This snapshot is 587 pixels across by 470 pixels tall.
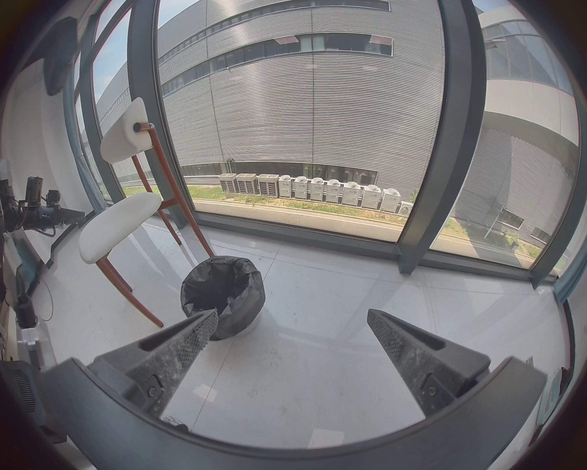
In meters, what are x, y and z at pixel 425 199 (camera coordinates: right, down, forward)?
(0.554, -0.150, 0.539)

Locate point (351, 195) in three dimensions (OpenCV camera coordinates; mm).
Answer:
(276, -187, 712)

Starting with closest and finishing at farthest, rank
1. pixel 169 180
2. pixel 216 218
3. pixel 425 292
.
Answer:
pixel 169 180, pixel 425 292, pixel 216 218

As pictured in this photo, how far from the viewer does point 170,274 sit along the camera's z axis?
72.4 cm

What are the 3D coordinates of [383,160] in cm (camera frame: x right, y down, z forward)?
(37.5, -31.0, 57.0)

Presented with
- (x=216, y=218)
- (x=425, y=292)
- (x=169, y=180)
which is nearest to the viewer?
(x=169, y=180)

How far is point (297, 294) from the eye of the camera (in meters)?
0.654

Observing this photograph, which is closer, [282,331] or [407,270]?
[282,331]

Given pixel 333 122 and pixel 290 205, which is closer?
pixel 333 122

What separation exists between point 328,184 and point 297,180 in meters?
0.150

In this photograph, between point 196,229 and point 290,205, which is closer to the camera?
point 196,229

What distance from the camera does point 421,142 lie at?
0.467m

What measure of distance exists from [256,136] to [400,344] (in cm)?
82.3

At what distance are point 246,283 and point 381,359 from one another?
1.769ft

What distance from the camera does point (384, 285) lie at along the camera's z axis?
25.93 inches

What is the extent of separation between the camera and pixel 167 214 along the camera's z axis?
1117 mm

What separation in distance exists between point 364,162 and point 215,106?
2.481 feet

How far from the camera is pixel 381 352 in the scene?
443mm

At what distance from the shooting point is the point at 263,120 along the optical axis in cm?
60.6

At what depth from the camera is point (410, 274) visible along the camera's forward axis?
26.91 inches

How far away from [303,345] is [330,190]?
661mm

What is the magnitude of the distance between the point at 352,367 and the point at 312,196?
2.435 feet

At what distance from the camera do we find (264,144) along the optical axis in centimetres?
67.7
